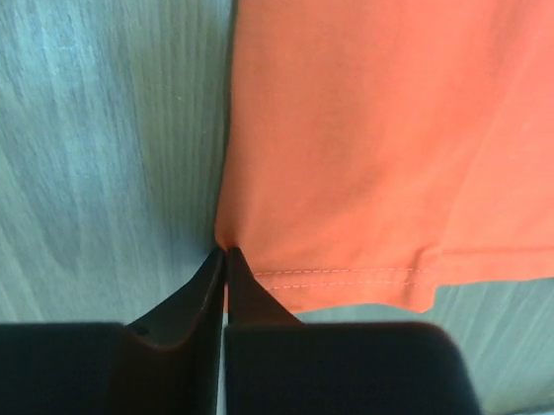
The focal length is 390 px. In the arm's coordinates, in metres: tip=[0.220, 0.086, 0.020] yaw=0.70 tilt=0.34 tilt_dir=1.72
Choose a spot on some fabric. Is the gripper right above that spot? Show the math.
Fabric: at (388, 177)
Spot straight below the gripper: (224, 249)
Gap right in the picture ≈ 0.061 m
Gap up in the picture ≈ 0.027 m
Picture right, in the arm's axes = (cos(yaw), sin(yaw)) = (cos(0.70), sin(0.70)) = (0.765, 0.644)
Picture up, in the arm's axes = (-sin(yaw), cos(yaw)) = (-0.644, 0.765)
Move = gap right * picture right + gap up * picture up = 0.061 * (0.765, 0.644) + 0.027 * (-0.644, 0.765) = (0.029, 0.060) m
Target = tip + move = (0.220, 0.086) + (0.029, 0.060) = (0.249, 0.146) m
Length of the move = sqrt(0.029^2 + 0.060^2) = 0.067 m
Lined up (within 0.02 m)? 0.067 >= 0.02, so no
